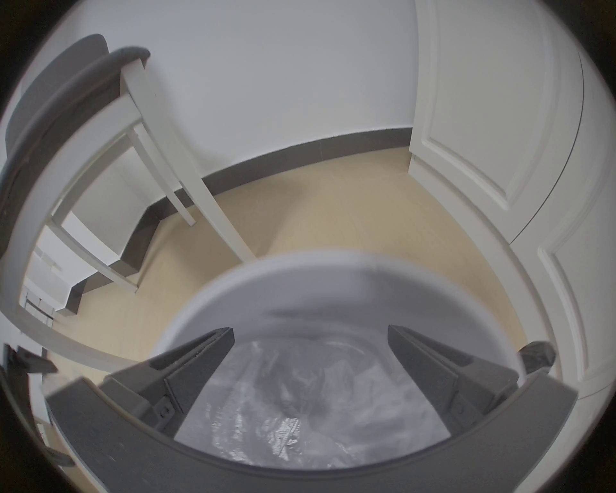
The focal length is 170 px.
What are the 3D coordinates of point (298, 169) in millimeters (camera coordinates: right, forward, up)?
(-35, 635, 312)

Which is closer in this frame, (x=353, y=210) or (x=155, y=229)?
(x=353, y=210)

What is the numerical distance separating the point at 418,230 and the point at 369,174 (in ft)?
0.912

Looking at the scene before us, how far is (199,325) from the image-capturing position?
88 millimetres

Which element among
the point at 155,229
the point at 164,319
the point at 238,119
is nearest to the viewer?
the point at 164,319

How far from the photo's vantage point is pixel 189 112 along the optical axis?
0.376 metres

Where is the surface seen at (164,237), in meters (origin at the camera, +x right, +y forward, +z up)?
(-0.585, 0.549, 0.038)

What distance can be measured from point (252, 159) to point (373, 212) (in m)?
0.478

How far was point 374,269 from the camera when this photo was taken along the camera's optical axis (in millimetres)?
86

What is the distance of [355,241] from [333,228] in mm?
70

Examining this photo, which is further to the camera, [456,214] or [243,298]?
[456,214]

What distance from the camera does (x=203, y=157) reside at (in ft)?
1.694

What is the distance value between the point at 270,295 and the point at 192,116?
649mm

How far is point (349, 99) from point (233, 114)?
405mm

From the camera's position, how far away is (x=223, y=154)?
0.533m

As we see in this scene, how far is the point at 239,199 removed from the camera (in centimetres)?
58.3

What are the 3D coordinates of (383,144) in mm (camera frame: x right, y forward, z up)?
(332, 617, 447)

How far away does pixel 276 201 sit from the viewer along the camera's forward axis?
1.742ft

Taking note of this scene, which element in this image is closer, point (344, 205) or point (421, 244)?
point (421, 244)

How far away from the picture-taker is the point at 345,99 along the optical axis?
460mm

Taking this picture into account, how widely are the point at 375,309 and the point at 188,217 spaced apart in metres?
0.655

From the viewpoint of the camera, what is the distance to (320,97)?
1.462 ft

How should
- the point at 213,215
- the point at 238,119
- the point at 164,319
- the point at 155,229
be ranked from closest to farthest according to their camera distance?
the point at 213,215 → the point at 164,319 → the point at 238,119 → the point at 155,229
